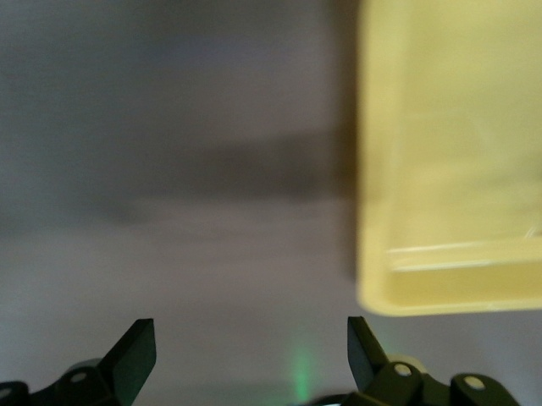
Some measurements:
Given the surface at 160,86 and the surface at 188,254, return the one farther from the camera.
The surface at 188,254.

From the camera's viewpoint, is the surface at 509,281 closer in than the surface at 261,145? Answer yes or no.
No.

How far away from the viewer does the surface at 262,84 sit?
15.7 cm.

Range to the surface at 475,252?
24.9 cm.

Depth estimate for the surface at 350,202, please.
21.2 cm.

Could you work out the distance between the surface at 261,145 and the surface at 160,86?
5.9 cm.

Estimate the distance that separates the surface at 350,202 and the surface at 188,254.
13.0 cm.

